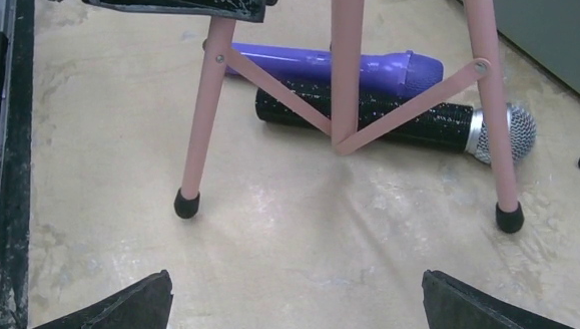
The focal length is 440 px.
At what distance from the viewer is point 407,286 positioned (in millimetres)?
315

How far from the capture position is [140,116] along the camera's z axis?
0.447 m

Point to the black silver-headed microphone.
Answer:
(413,126)

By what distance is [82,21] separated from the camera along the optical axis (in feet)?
1.815

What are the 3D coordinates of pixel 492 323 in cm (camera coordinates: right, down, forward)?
(4.4, 3.5, 9.2)

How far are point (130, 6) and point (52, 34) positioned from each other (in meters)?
0.404

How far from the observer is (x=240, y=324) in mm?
315

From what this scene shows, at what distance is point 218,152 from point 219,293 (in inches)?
5.27

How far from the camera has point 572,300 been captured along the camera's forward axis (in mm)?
294

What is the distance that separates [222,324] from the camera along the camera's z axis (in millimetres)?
317

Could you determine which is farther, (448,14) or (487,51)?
(448,14)

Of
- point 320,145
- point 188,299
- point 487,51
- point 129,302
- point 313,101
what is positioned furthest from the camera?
point 320,145

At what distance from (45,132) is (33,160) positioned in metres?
0.035

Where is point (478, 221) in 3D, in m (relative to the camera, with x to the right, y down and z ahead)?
(0.149, 0.045, 0.337)

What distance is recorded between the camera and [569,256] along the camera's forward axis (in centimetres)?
31.1

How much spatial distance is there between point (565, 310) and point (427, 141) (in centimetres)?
15.8

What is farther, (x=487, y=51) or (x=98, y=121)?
(x=98, y=121)

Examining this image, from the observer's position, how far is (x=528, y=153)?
1.198 ft
